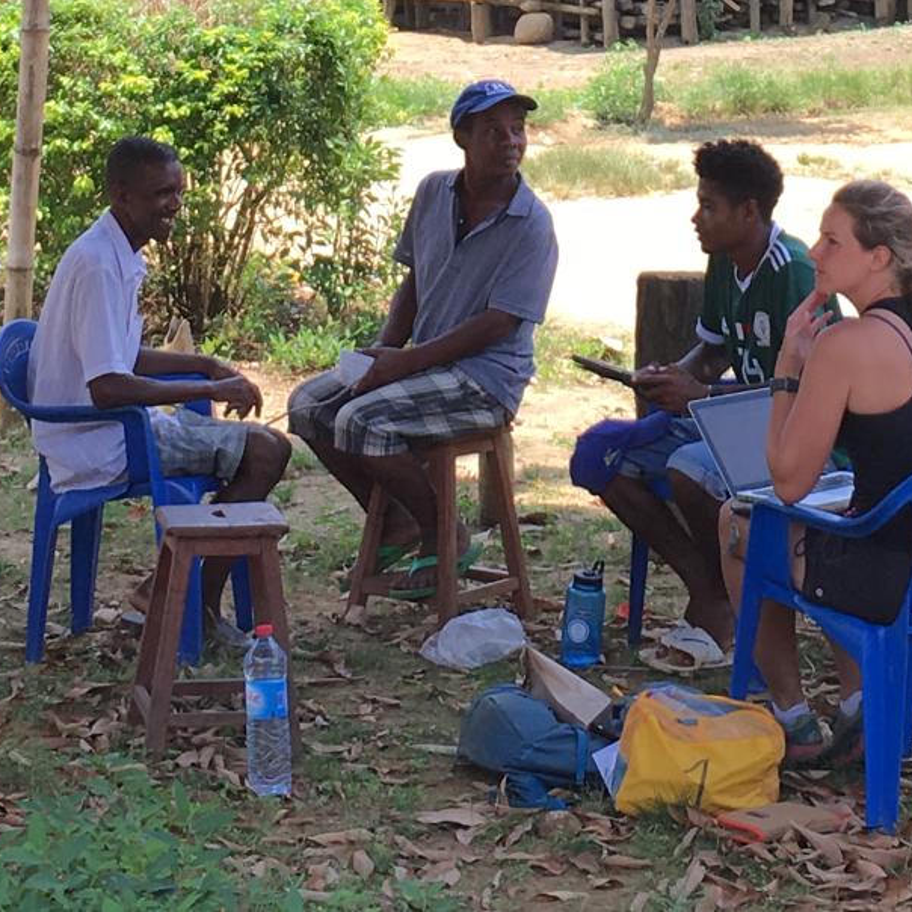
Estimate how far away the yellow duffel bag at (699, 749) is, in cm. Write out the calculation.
Endpoints: (617, 749), (785, 749)
Real span ≈ 37.1 cm
Span in pixels = 785 - 617 = 168 px
Focal length ≈ 2130 px
Distance from the camera = focal length * real span / span in pixels = 2130 * 37.1 / 168 = 470.4 cm
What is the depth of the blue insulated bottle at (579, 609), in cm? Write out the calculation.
Endpoints: (586, 567), (579, 670)
Real span ≈ 28.3 cm
Span in pixels = sqrt((586 - 579)^2 + (670 - 567)^2) = 103 px
Distance from the camera = focal length * real span / span in pixels = 2130 * 28.3 / 103 = 585.2 cm
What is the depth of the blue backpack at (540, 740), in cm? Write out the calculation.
Endpoints: (464, 711), (587, 786)
Real span ≈ 33.3 cm
Span in pixels = sqrt((587 - 464)^2 + (786 - 711)^2) = 144 px
Distance from the camera = focal length * real span / span in pixels = 2130 * 33.3 / 144 = 492.6 cm
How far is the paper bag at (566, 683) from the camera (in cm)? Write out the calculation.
Endpoints: (522, 655), (607, 710)
Real span ≈ 24.3 cm
Span in pixels = sqrt((607 - 522)^2 + (710 - 655)^2) = 101 px
Distance from the camera = focal length * real span / span in pixels = 2130 * 24.3 / 101 = 512.5 cm
